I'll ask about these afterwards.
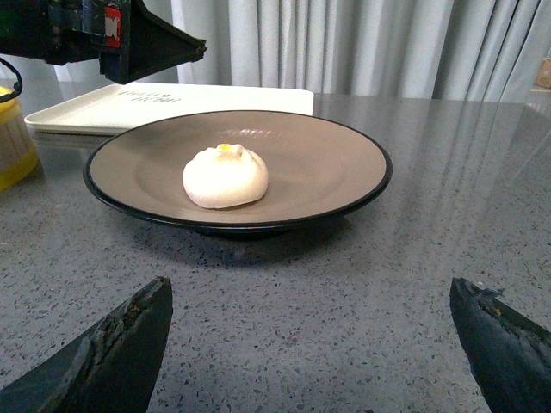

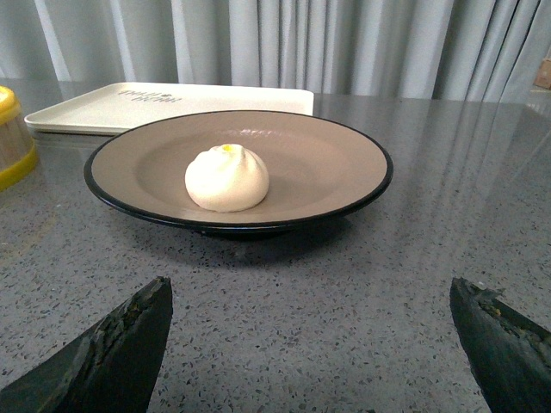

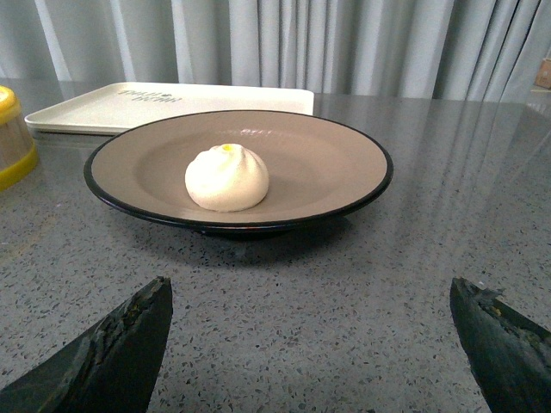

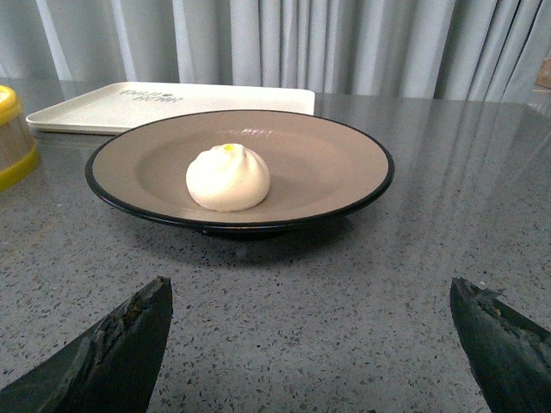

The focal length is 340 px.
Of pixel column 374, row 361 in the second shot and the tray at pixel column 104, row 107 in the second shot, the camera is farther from the tray at pixel column 104, row 107 in the second shot.
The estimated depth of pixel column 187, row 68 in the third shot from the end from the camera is sixty-eight centimetres.
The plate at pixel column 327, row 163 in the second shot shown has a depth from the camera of twenty-nine centimetres.
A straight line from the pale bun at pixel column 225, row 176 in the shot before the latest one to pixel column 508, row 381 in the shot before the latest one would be eighteen centimetres long.
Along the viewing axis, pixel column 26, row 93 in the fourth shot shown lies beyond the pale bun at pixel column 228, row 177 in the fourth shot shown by forty-four centimetres.
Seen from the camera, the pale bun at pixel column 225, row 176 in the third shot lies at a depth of twenty-two centimetres.
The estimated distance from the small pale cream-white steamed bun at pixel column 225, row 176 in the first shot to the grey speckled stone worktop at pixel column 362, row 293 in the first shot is eleven centimetres.
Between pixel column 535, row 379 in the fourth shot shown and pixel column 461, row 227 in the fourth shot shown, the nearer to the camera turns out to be pixel column 535, row 379 in the fourth shot shown.
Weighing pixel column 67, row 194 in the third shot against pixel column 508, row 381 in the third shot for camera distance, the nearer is pixel column 508, row 381 in the third shot.
